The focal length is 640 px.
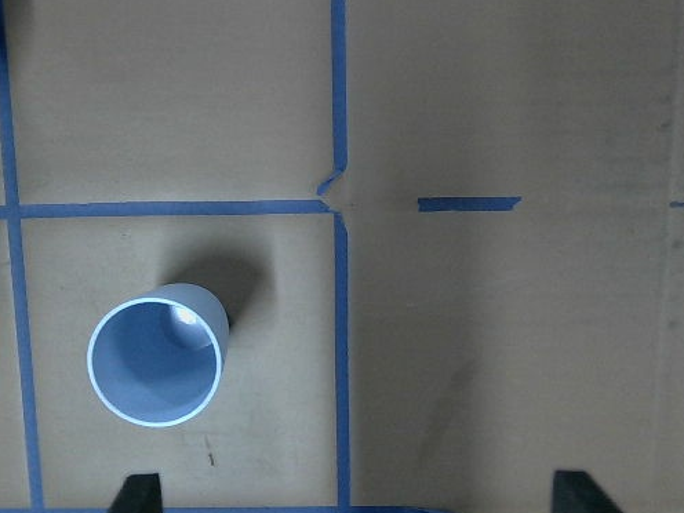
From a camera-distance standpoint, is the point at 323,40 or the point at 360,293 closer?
the point at 323,40

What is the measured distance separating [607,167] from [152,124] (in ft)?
1.076

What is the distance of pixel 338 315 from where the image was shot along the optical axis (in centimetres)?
47.8

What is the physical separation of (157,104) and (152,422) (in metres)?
0.220

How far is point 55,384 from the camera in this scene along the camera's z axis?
0.481 m

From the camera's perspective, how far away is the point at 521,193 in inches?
18.38

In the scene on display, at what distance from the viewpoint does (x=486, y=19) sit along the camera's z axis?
446 mm

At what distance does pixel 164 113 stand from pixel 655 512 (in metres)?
0.482

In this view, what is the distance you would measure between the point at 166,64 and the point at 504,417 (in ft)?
1.186

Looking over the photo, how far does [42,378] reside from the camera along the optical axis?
0.479 m

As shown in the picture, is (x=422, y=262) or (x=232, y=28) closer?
(x=232, y=28)

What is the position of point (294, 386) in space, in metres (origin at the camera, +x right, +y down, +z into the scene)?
(-0.036, 0.099, 0.486)

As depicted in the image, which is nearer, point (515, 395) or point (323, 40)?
point (323, 40)

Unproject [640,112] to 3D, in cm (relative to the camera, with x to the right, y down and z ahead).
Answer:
(21.1, -10.2, 46.0)

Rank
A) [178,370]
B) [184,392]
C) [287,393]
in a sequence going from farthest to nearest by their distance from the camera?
[287,393]
[178,370]
[184,392]

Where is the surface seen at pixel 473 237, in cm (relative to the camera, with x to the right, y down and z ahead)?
(9.6, -1.4, 47.1)

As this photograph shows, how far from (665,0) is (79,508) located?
22.61 inches

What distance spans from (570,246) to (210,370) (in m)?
0.274

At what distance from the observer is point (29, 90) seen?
444 millimetres

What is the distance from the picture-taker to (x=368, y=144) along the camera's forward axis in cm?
45.8

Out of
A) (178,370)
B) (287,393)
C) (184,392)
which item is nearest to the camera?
(184,392)

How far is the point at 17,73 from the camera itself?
1.450 feet

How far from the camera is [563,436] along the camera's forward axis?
498 millimetres
